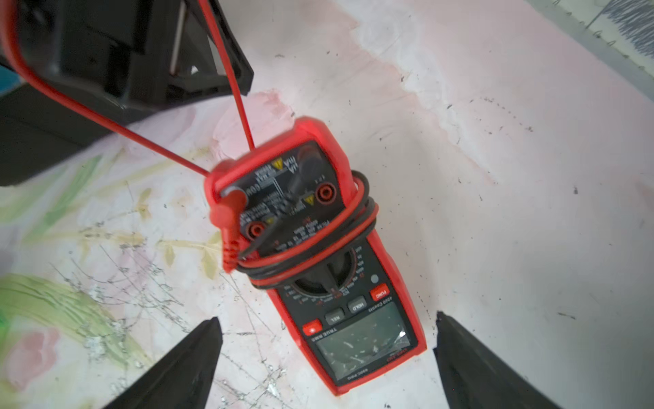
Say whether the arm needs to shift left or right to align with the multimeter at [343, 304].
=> My answer: right.
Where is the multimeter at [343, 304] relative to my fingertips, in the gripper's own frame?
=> It's 1.2 centimetres to the right, 3.2 centimetres down and 4.1 centimetres forward.
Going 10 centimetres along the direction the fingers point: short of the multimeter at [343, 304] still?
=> no
